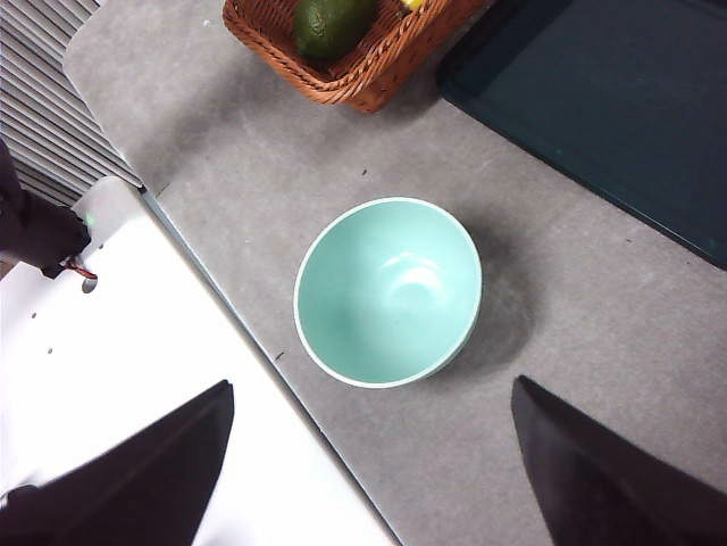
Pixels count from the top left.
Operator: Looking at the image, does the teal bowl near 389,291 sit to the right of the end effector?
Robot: yes
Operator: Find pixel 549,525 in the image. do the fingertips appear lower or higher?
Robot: higher
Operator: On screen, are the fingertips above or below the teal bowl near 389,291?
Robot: below
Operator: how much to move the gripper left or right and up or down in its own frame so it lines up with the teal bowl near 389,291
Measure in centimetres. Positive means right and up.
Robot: (1.1, -7.2)
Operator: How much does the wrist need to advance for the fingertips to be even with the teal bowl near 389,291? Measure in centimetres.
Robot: 22.8
